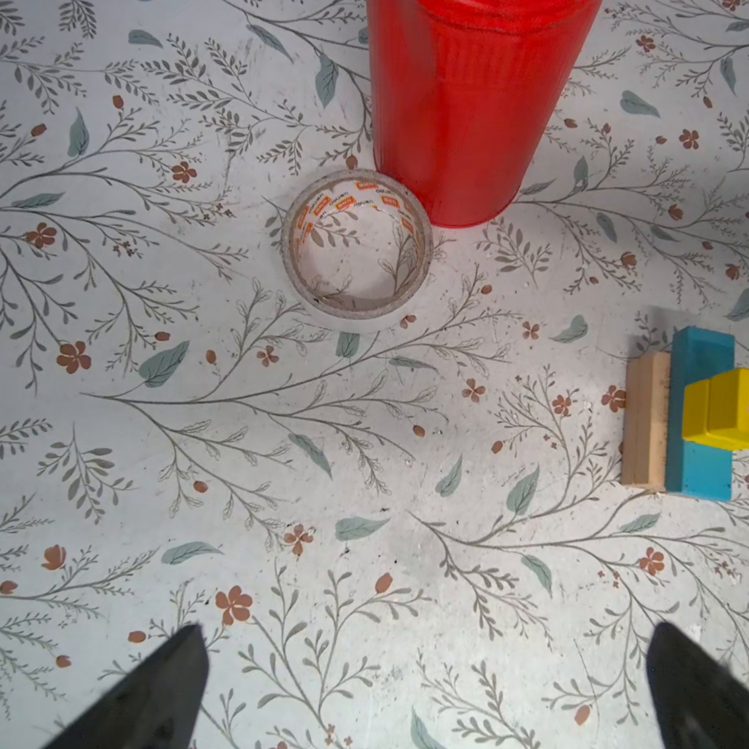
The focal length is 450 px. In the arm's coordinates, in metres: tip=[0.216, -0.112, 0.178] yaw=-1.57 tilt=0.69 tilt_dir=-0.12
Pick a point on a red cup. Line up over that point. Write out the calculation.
Red cup: pixel (466, 103)
Where the gripper would land: (391, 558)
Error right in the image ~ 0.027 m
Error up in the image ~ 0.197 m
Image right, in the arm's axes = (cos(yaw), sin(yaw)) = (cos(-1.57), sin(-1.57)) = (0.001, -1.000)
Image up, in the arm's axes = (-sin(yaw), cos(yaw)) = (1.000, 0.001)
Move = error right * image right + error up * image up = 0.027 * (0.001, -1.000) + 0.197 * (1.000, 0.001) = (0.197, -0.027) m
New position = tip + move = (0.216, -0.112) + (0.197, -0.027) = (0.413, -0.139) m
Distance to move = sqrt(0.197**2 + (-0.027)**2) = 0.199 m
Lined up already (within 0.02 m)? 0.199 >= 0.02, so no
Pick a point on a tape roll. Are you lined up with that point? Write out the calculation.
Tape roll: pixel (354, 252)
Where the gripper would land: (391, 558)
Error right in the image ~ -0.027 m
Error up in the image ~ 0.178 m
Image right, in the arm's axes = (cos(yaw), sin(yaw)) = (cos(-1.57), sin(-1.57)) = (0.001, -1.000)
Image up, in the arm's axes = (-sin(yaw), cos(yaw)) = (1.000, 0.001)
Move = error right * image right + error up * image up = -0.027 * (0.001, -1.000) + 0.178 * (1.000, 0.001) = (0.178, 0.027) m
New position = tip + move = (0.216, -0.112) + (0.178, 0.027) = (0.394, -0.085) m
Distance to move = sqrt(0.178**2 + 0.027**2) = 0.180 m
Lined up (within 0.02 m)? 0.180 >= 0.02, so no
